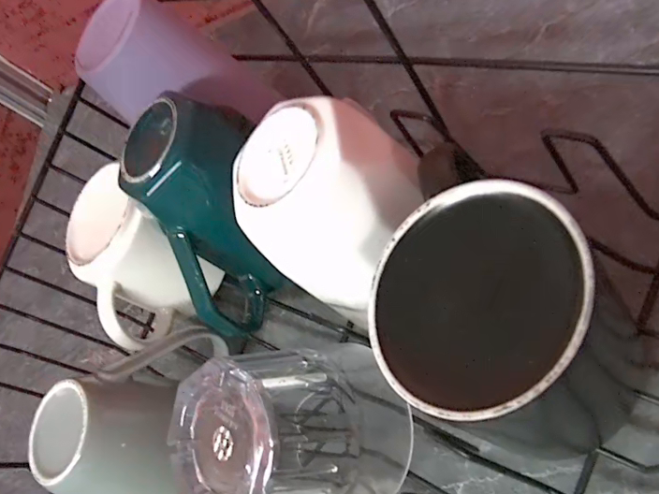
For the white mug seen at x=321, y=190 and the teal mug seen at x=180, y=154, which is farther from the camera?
teal mug
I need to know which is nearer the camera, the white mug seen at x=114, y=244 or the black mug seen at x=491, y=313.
black mug
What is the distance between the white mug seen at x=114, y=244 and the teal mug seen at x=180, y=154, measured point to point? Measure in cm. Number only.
9.9
